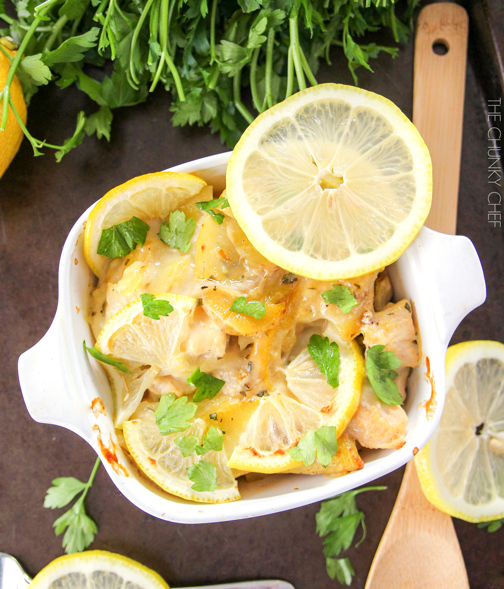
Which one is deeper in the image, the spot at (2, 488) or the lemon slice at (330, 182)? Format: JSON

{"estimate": "spot at (2, 488)"}

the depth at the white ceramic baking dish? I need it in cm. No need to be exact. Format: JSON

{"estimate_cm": 25}

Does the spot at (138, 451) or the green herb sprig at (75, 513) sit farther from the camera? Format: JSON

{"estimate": "green herb sprig at (75, 513)"}

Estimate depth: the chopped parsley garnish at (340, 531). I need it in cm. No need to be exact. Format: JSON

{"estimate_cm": 29}

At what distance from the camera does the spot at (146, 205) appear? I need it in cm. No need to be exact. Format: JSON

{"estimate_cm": 25}

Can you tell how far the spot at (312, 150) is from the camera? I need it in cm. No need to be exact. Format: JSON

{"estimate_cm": 24}

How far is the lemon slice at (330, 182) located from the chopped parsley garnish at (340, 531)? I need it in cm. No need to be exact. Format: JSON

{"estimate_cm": 14}

